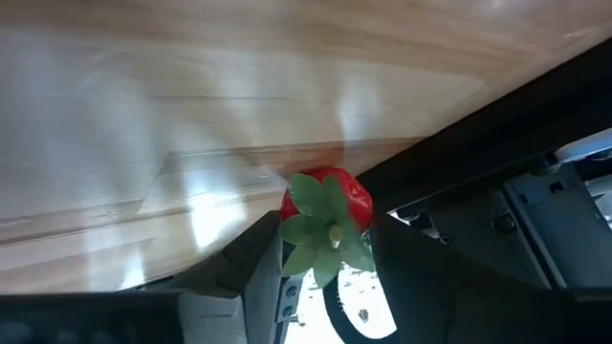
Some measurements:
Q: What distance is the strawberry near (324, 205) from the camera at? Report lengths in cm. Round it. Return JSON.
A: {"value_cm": 10}
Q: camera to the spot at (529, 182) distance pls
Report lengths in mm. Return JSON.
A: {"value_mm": 106}
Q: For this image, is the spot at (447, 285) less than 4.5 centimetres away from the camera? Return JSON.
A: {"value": false}
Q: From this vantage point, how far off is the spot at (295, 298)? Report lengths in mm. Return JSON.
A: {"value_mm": 235}
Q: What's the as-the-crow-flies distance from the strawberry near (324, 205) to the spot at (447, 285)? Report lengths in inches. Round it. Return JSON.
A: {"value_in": 2}
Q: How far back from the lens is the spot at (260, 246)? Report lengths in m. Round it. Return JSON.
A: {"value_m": 0.08}
